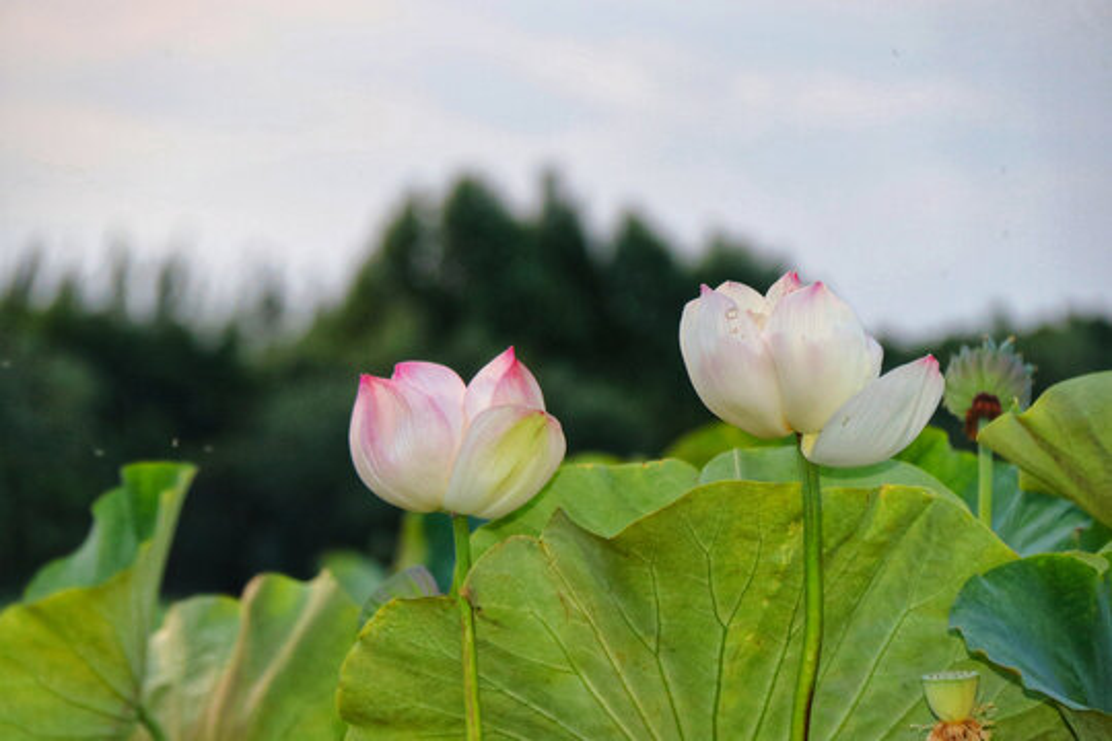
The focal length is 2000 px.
**How wide is the lotus seed pod located at <987, 383> from the gripper's point of view?**
8 cm.

**Please estimate the real-world length of the white lotus flower located at <804, 371>, taking its longest visible dimension.**
17 cm.

**Quick one: the white petal located at <732, 365> or the green lotus stem located at <983, 478>, which is farther out from the camera?**
The green lotus stem.

**What distance is the lotus seed pod located at <987, 383> from the camera at?**
166 cm.

**Checking: how far is the white lotus flower located at <804, 371> from my camera right now?**
132 cm.

